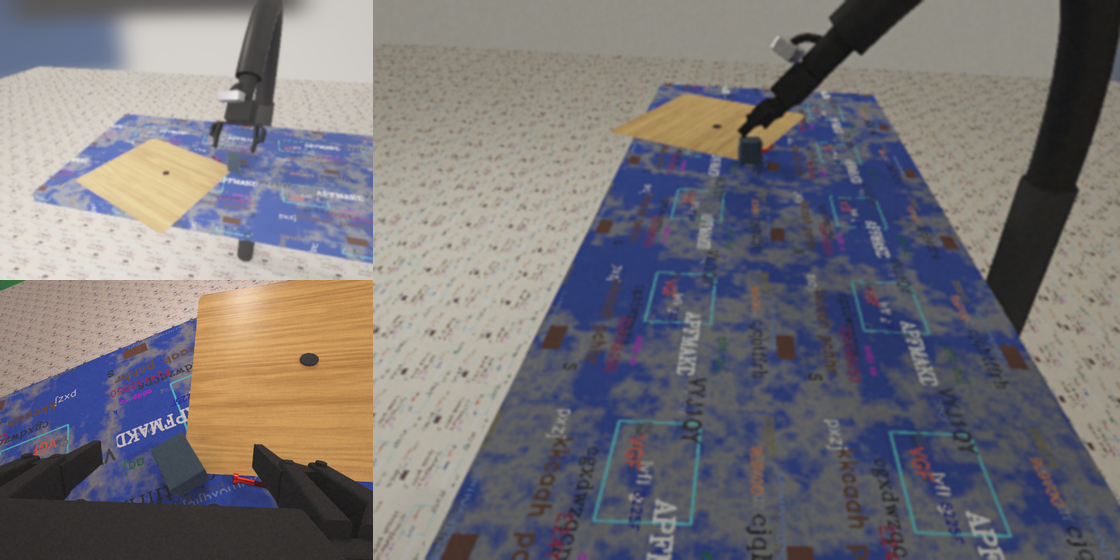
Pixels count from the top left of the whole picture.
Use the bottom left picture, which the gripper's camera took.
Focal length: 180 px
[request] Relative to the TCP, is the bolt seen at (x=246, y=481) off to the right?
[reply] yes
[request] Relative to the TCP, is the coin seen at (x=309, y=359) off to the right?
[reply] yes
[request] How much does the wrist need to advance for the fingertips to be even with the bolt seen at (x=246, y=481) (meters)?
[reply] 0.023 meters
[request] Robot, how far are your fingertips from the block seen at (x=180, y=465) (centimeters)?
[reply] 1.6 centimeters
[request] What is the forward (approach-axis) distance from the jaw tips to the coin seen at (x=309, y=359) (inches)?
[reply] 3.9 inches
